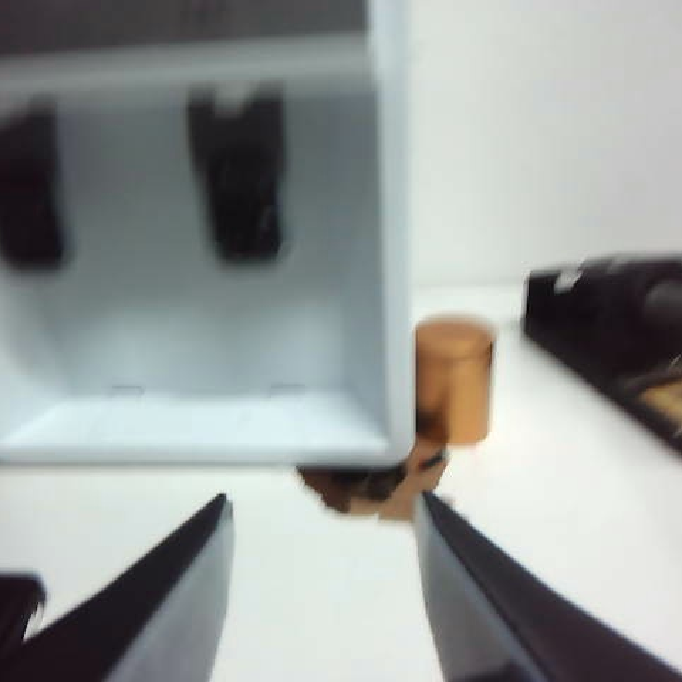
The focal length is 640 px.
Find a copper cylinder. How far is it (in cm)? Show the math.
Position in the image: (455, 347)
Edges: (454, 317), (454, 444)
Size in pixels = 444 − 317 = 127 px
Real size ≈ 7.1 cm
Depth = focal length × real size / size in pixels = 640 × 7.1 / 127 = 35.8 cm
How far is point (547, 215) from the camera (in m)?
0.52
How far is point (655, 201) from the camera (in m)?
0.51
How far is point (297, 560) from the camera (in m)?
0.30
